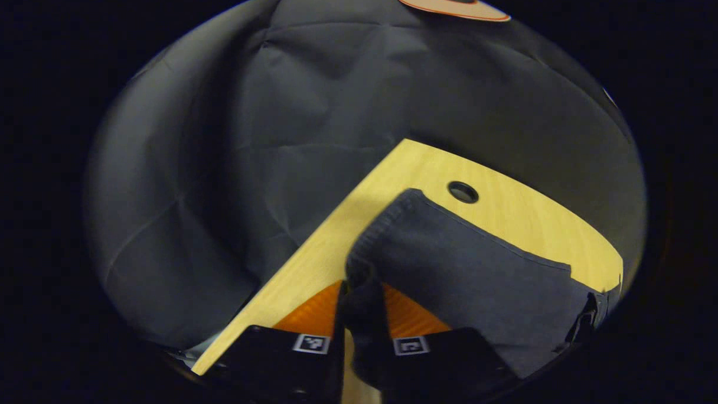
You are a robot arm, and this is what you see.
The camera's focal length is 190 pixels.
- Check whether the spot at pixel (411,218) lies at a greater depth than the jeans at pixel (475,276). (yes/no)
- Yes
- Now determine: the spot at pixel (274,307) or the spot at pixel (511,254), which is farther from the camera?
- The spot at pixel (511,254)
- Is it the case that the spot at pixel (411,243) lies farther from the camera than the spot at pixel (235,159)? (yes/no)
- No
